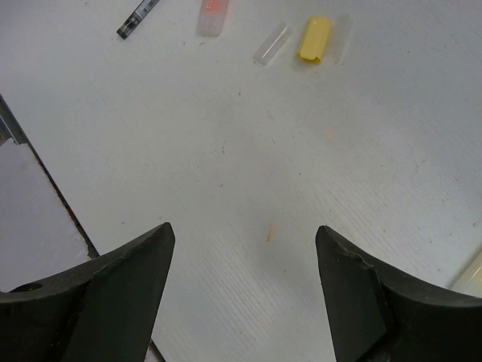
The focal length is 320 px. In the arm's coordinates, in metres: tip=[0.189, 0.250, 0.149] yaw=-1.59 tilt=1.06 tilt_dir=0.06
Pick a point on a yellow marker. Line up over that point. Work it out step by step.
Yellow marker: at (316, 34)
Spot straight below the gripper: (271, 241)
Error right in the picture ≈ 0.042 m
Error up in the picture ≈ 0.183 m
Picture right, in the arm's axes = (cos(yaw), sin(yaw)) = (cos(-1.59), sin(-1.59)) = (-0.019, -1.000)
Picture up, in the arm's axes = (-sin(yaw), cos(yaw)) = (1.000, -0.019)
Move = error right × picture right + error up × picture up = 0.042 × (-0.019, -1.000) + 0.183 × (1.000, -0.019) = (0.182, -0.045) m
Goal = tip + move = (0.189, 0.250) + (0.182, -0.045) = (0.371, 0.205) m
Distance to move = √(0.182² + (-0.045)²) = 0.187 m
Lined up before moving (within 0.02 m)? 0.187 ≥ 0.02, so no
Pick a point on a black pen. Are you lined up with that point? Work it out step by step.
Black pen: at (136, 15)
Spot straight below the gripper: (271, 241)
Error right in the picture ≈ -0.136 m
Error up in the picture ≈ 0.225 m
Picture right, in the arm's axes = (cos(yaw), sin(yaw)) = (cos(-1.59), sin(-1.59)) = (-0.019, -1.000)
Picture up, in the arm's axes = (-sin(yaw), cos(yaw)) = (1.000, -0.019)
Move = error right × picture right + error up × picture up = -0.136 × (-0.019, -1.000) + 0.225 × (1.000, -0.019) = (0.228, 0.132) m
Goal = tip + move = (0.189, 0.250) + (0.228, 0.132) = (0.417, 0.382) m
Distance to move = √(0.228² + 0.132²) = 0.263 m
Lined up (within 0.02 m)? 0.263 ≥ 0.02, so no
